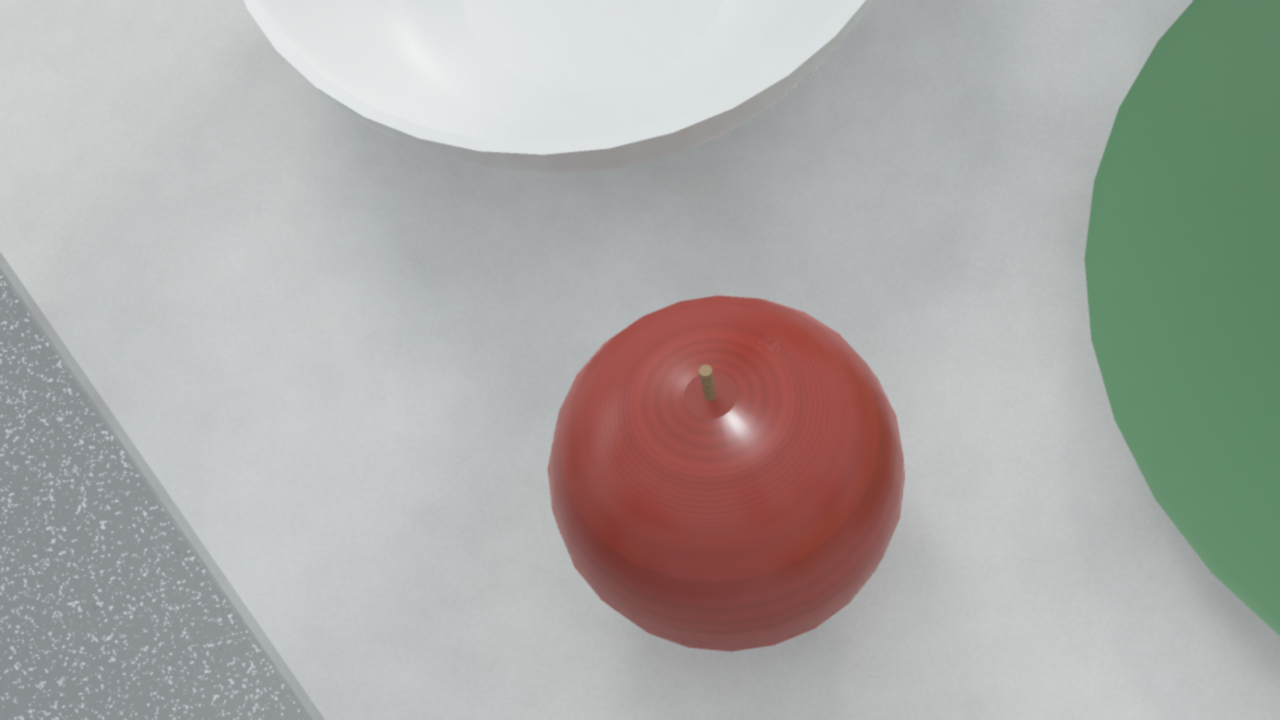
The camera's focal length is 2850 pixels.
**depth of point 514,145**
It's roughly 0.604 m from the lens.

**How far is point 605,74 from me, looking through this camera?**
Roughly 0.667 m.

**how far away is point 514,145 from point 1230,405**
approx 0.161 m

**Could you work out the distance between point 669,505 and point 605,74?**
0.153 m

